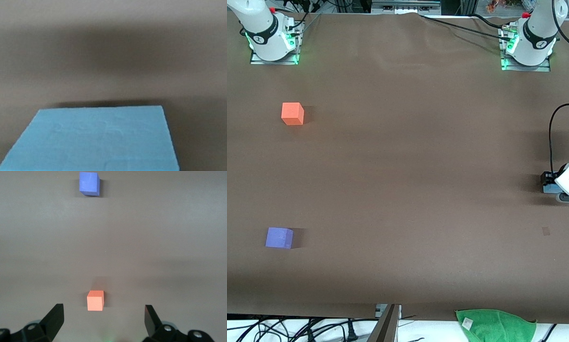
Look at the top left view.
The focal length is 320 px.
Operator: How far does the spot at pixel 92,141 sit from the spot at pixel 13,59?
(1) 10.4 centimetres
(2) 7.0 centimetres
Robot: 2
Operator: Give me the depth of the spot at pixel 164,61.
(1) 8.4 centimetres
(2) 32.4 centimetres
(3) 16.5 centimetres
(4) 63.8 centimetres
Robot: 3
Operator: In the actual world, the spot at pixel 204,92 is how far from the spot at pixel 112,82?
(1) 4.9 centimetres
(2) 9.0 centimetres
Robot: 1
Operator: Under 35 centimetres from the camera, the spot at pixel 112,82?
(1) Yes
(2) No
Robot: 1
